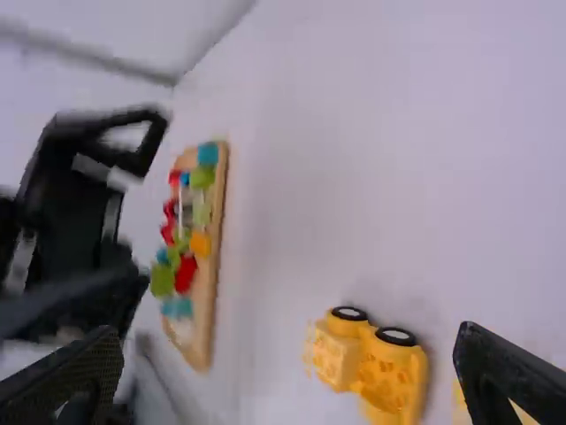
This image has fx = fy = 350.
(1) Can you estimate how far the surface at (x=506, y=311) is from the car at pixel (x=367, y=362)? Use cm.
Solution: It's about 9.9cm.
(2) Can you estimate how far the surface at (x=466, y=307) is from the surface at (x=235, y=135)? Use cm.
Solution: It's about 40.6cm.
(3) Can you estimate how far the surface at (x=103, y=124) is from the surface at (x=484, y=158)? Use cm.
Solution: It's about 22.9cm.
